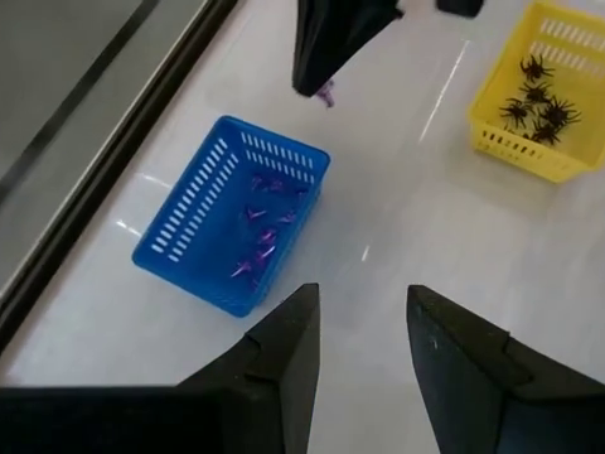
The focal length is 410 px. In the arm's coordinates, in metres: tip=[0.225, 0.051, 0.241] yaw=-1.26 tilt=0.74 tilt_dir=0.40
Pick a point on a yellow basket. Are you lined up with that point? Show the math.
Yellow basket: pixel (596, 52)
Going straight down, the gripper lands at: (368, 367)
Gap right in the picture ≈ 0.228 m
Gap up in the picture ≈ 0.279 m
Picture right, in the arm's axes = (cos(yaw), sin(yaw)) = (cos(-1.26), sin(-1.26)) = (0.306, -0.952)
Picture up, in the arm's axes = (-sin(yaw), cos(yaw)) = (0.952, 0.306)
Move = gap right × picture right + gap up × picture up = 0.228 × (0.306, -0.952) + 0.279 × (0.952, 0.306) = (0.335, -0.132) m
Goal = tip + move = (0.225, 0.051) + (0.335, -0.132) = (0.560, -0.081) m
Distance to move = √(0.335² + (-0.132)²) = 0.360 m
Lined up (within 0.02 m)? 0.360 ≥ 0.02, so no
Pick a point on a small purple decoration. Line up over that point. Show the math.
Small purple decoration: pixel (243, 266)
Going straight down, the gripper lands at: (368, 367)
Gap right in the picture ≈ -0.111 m
Gap up in the picture ≈ 0.090 m
Picture right, in the arm's axes = (cos(yaw), sin(yaw)) = (cos(-1.26), sin(-1.26)) = (0.306, -0.952)
Picture up, in the arm's axes = (-sin(yaw), cos(yaw)) = (0.952, 0.306)
Move = gap right × picture right + gap up × picture up = -0.111 × (0.306, -0.952) + 0.090 × (0.952, 0.306) = (0.052, 0.133) m
Goal = tip + move = (0.225, 0.051) + (0.052, 0.133) = (0.277, 0.184) m
Distance to move = √(0.052² + 0.133²) = 0.143 m
Lined up already (within 0.02 m)? 0.143 ≥ 0.02, so no
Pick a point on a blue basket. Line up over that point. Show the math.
Blue basket: pixel (255, 172)
Going straight down, the gripper lands at: (368, 367)
Gap right in the picture ≈ -0.104 m
Gap up in the picture ≈ 0.186 m
Picture right, in the arm's axes = (cos(yaw), sin(yaw)) = (cos(-1.26), sin(-1.26)) = (0.306, -0.952)
Picture up, in the arm's axes = (-sin(yaw), cos(yaw)) = (0.952, 0.306)
Move = gap right × picture right + gap up × picture up = -0.104 × (0.306, -0.952) + 0.186 × (0.952, 0.306) = (0.145, 0.156) m
Goal = tip + move = (0.225, 0.051) + (0.145, 0.156) = (0.370, 0.207) m
Distance to move = √(0.145² + 0.156²) = 0.213 m
Lined up already (within 0.02 m)? 0.213 ≥ 0.02, so no
